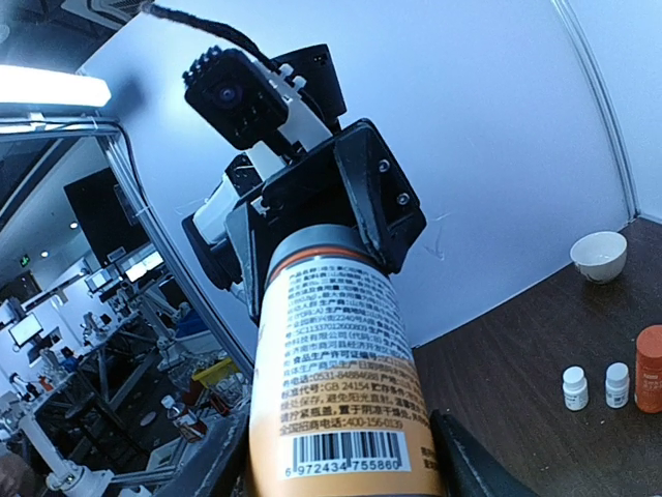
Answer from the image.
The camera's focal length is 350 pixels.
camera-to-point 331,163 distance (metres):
0.184
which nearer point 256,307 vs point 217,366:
point 256,307
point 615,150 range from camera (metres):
0.616
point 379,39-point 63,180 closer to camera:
point 379,39
